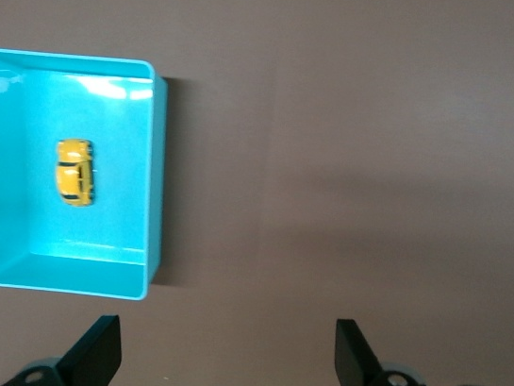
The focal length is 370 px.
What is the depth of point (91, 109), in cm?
55.9
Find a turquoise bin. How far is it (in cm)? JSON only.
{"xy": [29, 100], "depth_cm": 55.8}
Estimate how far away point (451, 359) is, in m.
0.627
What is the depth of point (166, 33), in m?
0.533
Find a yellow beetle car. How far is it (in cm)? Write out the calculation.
Position in the image: (74, 168)
Endpoints: (73, 139), (75, 205)
Size in the image = √((75 - 73)² + (205 - 139)²) = 66 px
Physical size ≈ 10.2 cm
Distance from the camera = focal length · physical size / size in the image = 370 · 10.2 / 66 = 57.2 cm
